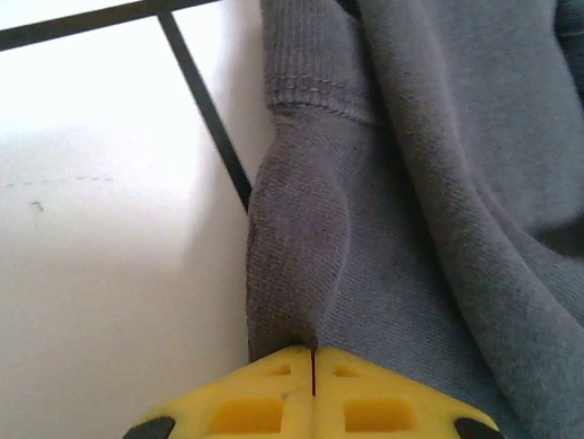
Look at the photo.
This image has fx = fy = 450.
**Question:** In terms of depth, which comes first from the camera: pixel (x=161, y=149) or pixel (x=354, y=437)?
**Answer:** pixel (x=354, y=437)

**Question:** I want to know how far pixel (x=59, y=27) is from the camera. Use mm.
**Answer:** 91 mm

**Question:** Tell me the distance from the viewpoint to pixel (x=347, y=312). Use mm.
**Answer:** 102 mm

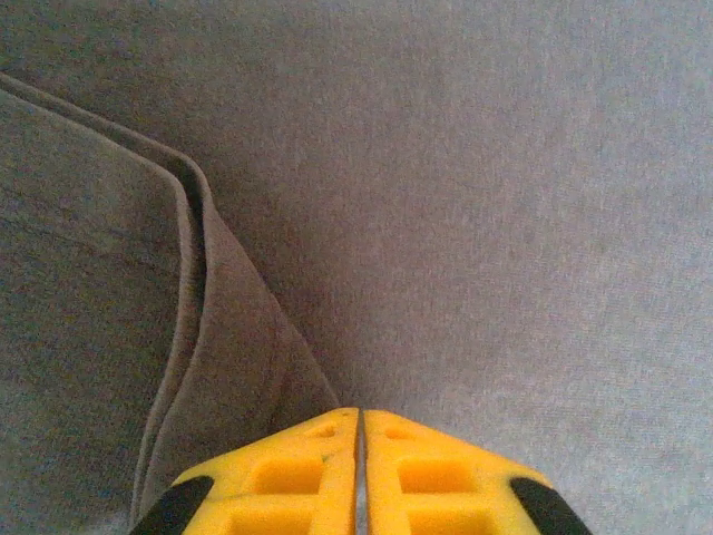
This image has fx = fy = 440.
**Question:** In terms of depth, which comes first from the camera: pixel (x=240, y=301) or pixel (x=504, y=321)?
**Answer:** pixel (x=240, y=301)

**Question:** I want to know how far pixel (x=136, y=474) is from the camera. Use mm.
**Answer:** 92 mm

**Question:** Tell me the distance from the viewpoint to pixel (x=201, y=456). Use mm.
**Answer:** 93 mm

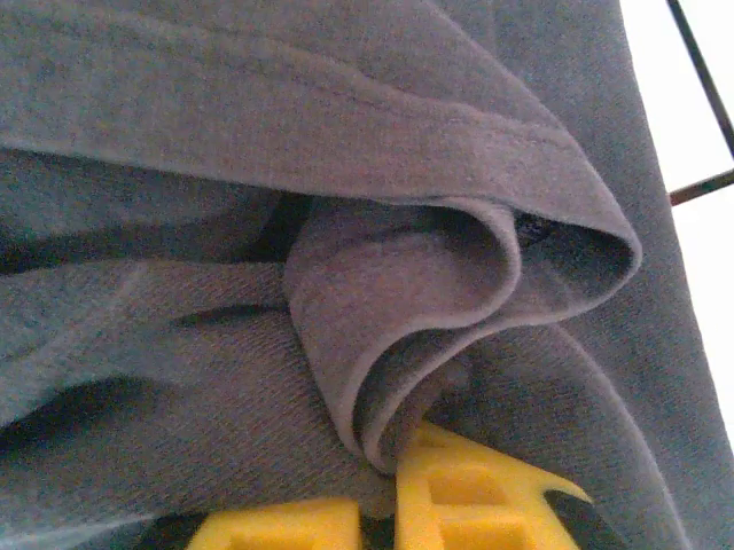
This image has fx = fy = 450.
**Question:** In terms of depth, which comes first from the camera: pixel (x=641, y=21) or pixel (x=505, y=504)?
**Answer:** pixel (x=505, y=504)

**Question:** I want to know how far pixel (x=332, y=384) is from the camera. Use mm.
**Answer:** 63 mm

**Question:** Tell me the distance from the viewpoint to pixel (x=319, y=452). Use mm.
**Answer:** 63 mm

